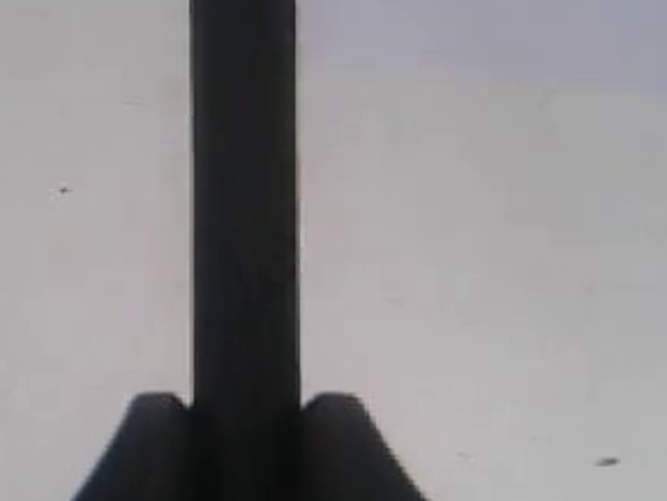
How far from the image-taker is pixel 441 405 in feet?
0.993

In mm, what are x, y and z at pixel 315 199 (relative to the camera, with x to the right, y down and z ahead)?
(-5, -13, 295)

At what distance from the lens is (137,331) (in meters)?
0.304

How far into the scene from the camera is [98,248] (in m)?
0.301

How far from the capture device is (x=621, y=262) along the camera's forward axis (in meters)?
0.294

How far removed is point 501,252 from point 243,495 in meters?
0.198

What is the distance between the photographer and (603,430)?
0.989ft

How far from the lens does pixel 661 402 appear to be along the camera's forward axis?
29.9 centimetres

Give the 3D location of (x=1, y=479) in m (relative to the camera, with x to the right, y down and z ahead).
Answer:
(-0.092, 0.063, 0.312)

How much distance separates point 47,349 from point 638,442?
156mm

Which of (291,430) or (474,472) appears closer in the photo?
(291,430)

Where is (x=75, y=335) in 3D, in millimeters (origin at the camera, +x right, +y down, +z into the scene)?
(-70, 23, 305)

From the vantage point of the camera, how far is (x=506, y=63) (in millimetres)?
287

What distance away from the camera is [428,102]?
0.289 metres

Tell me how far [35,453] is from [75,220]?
0.216ft

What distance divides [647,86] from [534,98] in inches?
1.05

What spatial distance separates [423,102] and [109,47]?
0.272 ft

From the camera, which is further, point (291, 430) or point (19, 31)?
point (19, 31)

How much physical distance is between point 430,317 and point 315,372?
34mm

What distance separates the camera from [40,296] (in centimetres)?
30.4
